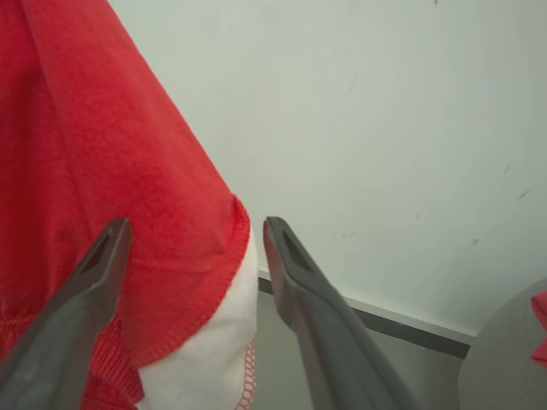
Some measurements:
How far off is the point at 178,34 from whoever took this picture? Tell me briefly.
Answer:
In camera coordinates, the point at 178,34 has a depth of 621 mm.
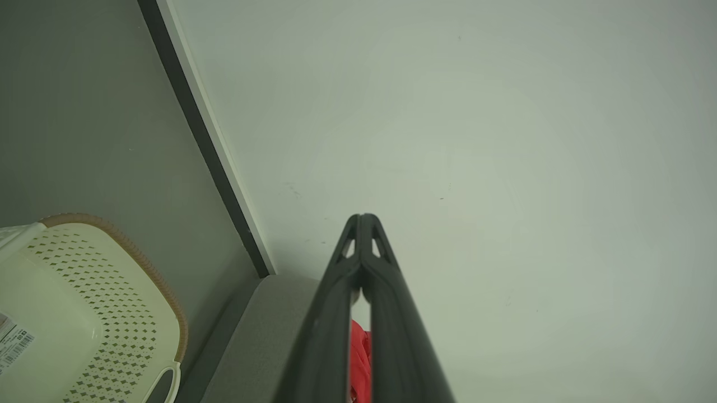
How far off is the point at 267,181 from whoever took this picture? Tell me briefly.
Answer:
In camera coordinates, the point at 267,181 has a depth of 537 mm.
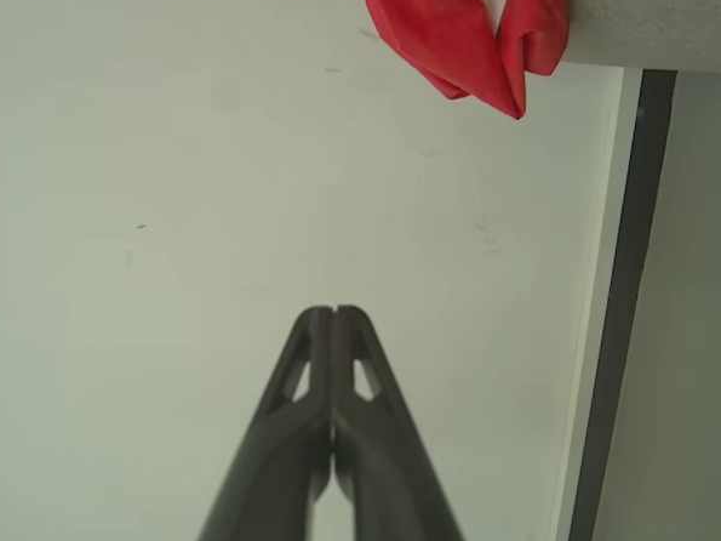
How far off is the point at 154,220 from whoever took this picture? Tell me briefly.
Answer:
In camera coordinates, the point at 154,220 has a depth of 638 mm.
